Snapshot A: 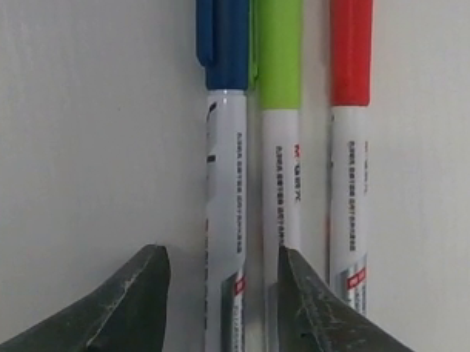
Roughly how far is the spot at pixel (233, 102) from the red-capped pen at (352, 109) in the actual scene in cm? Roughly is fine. 4 centimetres
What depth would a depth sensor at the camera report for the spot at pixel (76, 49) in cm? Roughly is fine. 14 centimetres
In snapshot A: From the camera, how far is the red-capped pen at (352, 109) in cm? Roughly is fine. 17 centimetres
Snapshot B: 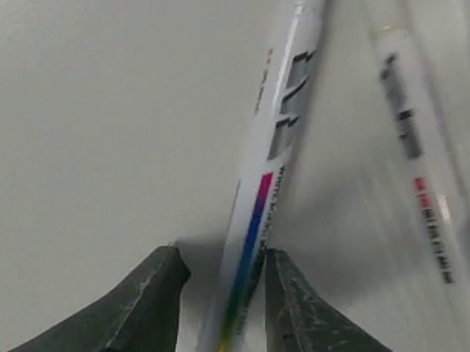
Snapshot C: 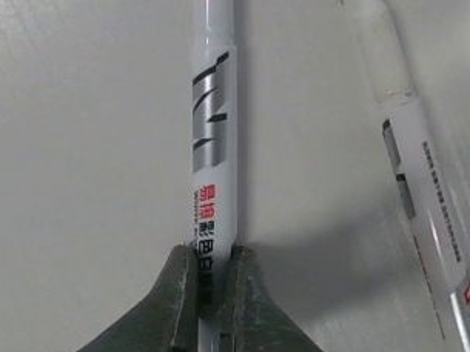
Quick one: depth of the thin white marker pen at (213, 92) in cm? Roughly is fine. 13 centimetres
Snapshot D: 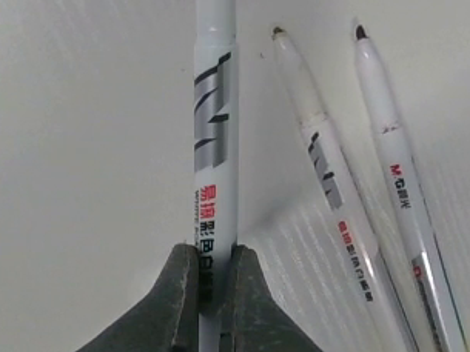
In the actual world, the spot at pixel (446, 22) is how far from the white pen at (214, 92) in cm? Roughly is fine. 10 centimetres
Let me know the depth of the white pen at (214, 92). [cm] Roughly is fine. 13 centimetres
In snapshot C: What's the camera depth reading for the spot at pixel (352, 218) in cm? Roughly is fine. 14 centimetres
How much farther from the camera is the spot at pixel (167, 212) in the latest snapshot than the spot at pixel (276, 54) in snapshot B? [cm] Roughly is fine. 5 centimetres
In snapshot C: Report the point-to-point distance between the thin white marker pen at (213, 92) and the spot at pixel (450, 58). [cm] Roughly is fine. 5 centimetres
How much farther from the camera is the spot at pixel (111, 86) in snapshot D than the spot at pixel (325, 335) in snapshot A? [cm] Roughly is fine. 9 centimetres
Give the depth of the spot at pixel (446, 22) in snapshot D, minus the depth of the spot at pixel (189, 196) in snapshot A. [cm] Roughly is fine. 3 centimetres
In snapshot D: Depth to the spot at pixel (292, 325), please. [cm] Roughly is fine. 9 centimetres
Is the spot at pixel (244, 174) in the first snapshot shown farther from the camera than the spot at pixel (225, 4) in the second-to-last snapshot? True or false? True
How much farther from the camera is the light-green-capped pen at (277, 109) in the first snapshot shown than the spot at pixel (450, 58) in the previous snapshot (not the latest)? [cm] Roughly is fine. 2 centimetres
